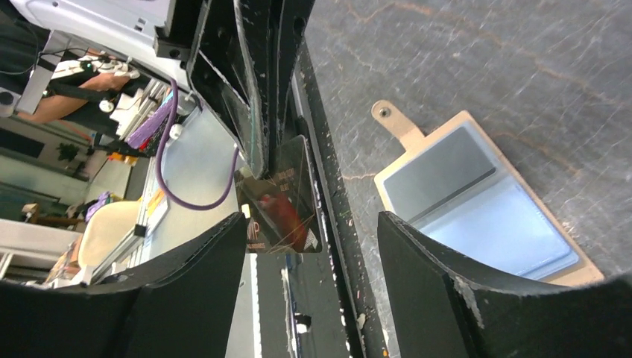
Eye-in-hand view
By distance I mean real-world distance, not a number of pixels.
How long would a straight line from the spot at (194, 146) to the spot at (402, 297) be? Use a full sentence.
=> Between the spot at (194, 146) and the spot at (402, 297), the distance is 68.7 centimeters.
how far is the spot at (52, 80) from the spot at (88, 251) in real life
Use a full sentence.
=> The distance from the spot at (88, 251) to the spot at (52, 80) is 62.7 centimeters.
What's the distance between the spot at (183, 209) and the spot at (95, 22)? Use a full sentence.
=> The Euclidean distance from the spot at (183, 209) to the spot at (95, 22) measures 35.7 centimeters.
Distance from camera: which is greater, the spot at (52, 80) or the spot at (194, 146)? Use a full sentence.
=> Looking at the spot at (52, 80) and the spot at (194, 146), the one further back is the spot at (52, 80).
Camera distance of the spot at (402, 297)? Use a full sentence.
=> The camera sees the spot at (402, 297) at a depth of 10.9 centimeters.
Let me know the depth of the spot at (183, 209). Tell me briefly.
=> The spot at (183, 209) is at a depth of 63.1 centimeters.
what depth is the spot at (95, 22) at
Tell me briefly.
=> The spot at (95, 22) sits 36.3 centimeters from the camera.
